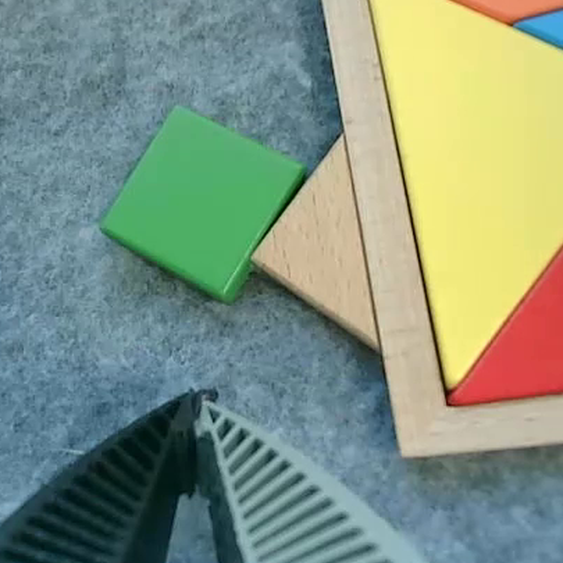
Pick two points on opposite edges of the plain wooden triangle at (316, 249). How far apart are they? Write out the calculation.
Actual size ≈ 2.4 cm
Edges: (252, 260), (360, 242)
Apparent size = √((360 - 252)² + (260 - 242)²) = 109 px
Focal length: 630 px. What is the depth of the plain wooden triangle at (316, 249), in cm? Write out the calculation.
Depth = focal length · actual size / apparent size = 630 · 2.4 / 109 = 13.9 cm
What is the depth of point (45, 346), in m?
0.16
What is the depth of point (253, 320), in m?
0.15
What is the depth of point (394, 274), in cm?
13.2
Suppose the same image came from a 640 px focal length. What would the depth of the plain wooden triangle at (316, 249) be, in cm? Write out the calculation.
Depth = focal length · actual size / apparent size = 640 · 2.4 / 109 = 14.1 cm
